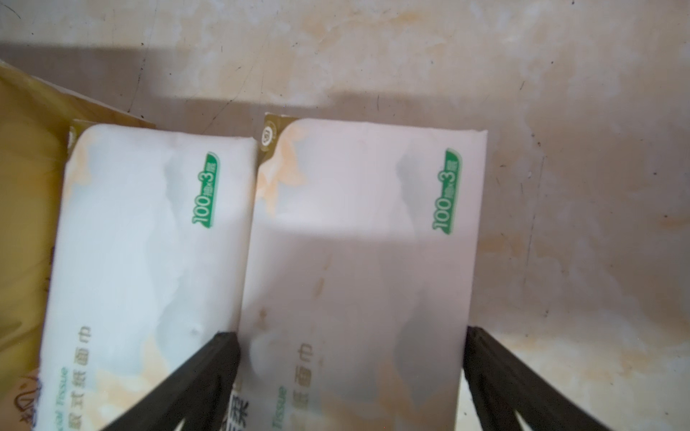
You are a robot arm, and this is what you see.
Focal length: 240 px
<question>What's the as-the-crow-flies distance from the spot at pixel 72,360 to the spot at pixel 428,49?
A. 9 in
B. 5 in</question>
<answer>A</answer>
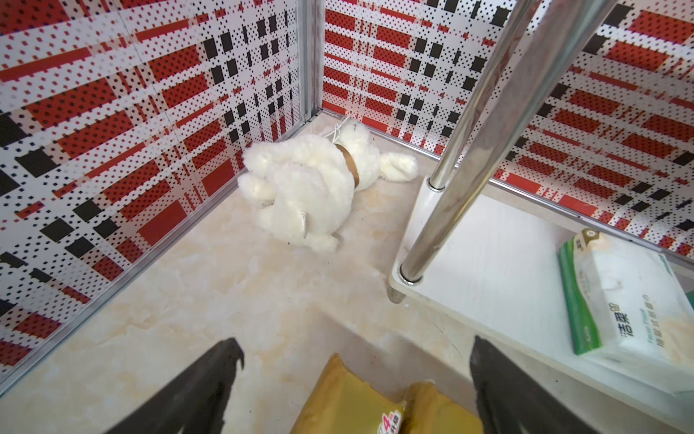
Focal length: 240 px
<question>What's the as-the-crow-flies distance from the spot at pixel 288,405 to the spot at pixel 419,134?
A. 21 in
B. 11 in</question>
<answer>A</answer>
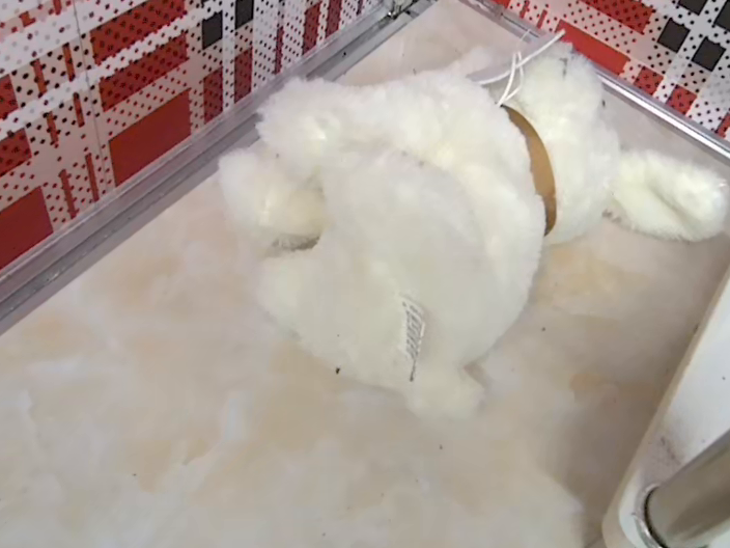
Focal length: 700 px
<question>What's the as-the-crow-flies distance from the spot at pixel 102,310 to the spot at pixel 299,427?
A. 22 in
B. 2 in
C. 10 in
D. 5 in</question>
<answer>D</answer>
